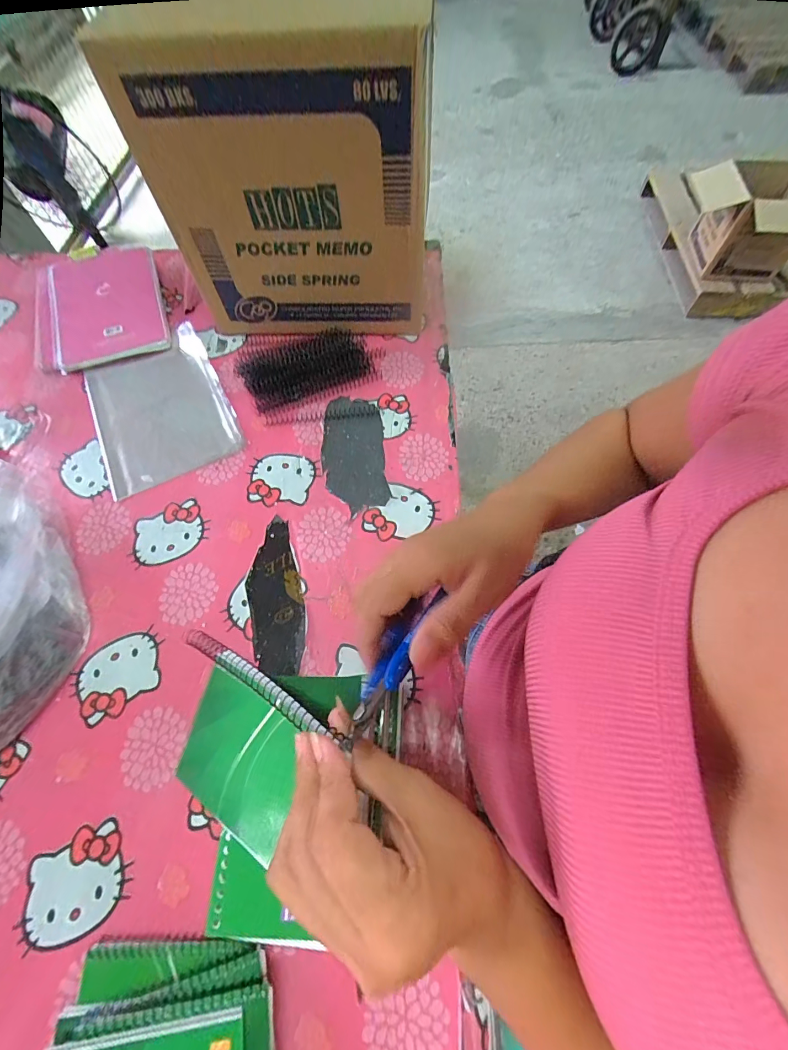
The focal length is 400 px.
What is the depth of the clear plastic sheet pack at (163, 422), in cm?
54.4
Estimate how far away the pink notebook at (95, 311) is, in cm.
61.4
